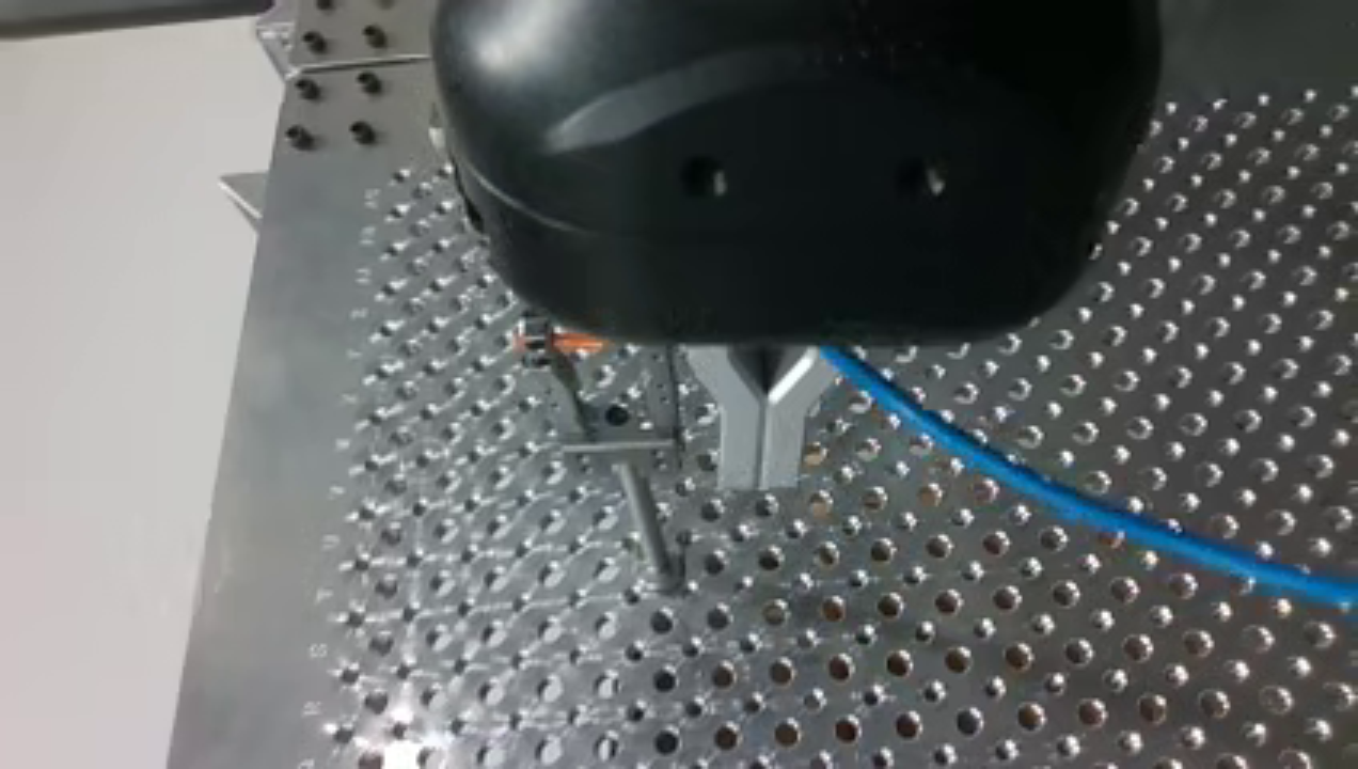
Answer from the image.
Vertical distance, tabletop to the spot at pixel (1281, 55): 0.0 cm
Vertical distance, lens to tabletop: 34.2 cm
